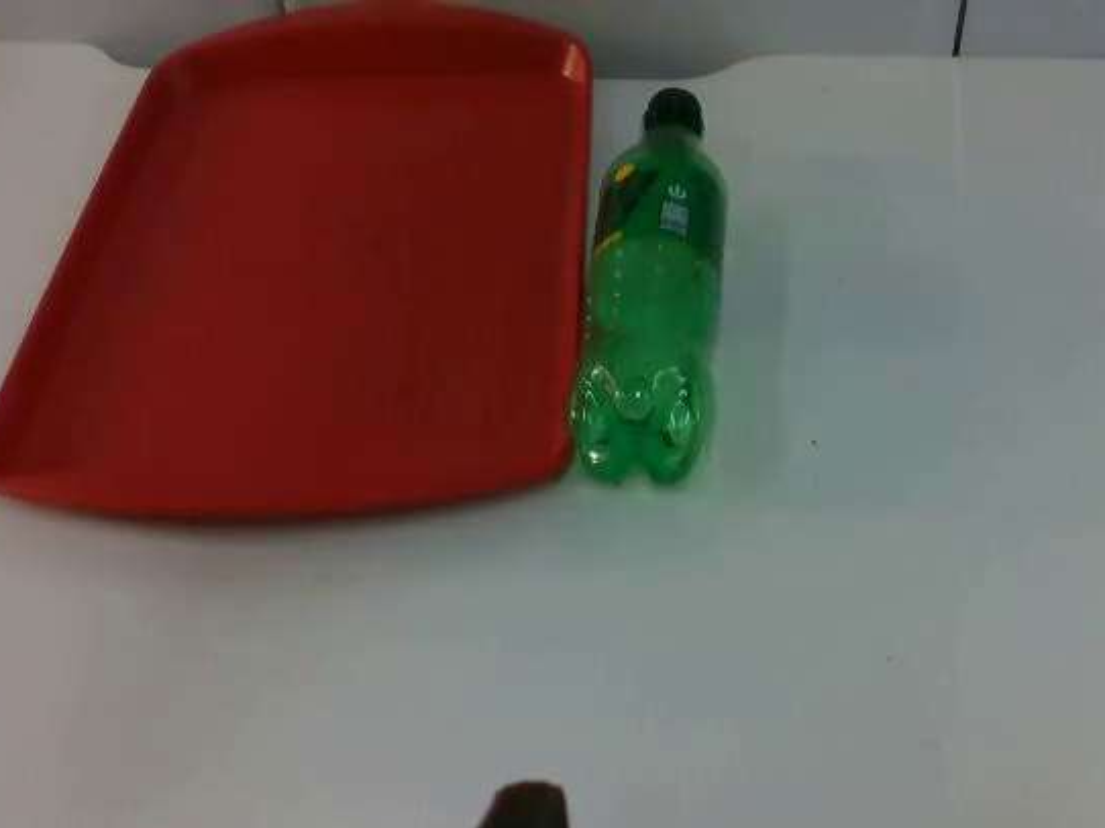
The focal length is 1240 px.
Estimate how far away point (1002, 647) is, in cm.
45.6
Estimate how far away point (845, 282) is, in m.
0.59
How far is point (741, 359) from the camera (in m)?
0.56
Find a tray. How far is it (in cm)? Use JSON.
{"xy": [300, 266], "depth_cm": 62.0}
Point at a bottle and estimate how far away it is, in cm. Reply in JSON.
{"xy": [653, 286], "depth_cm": 51.3}
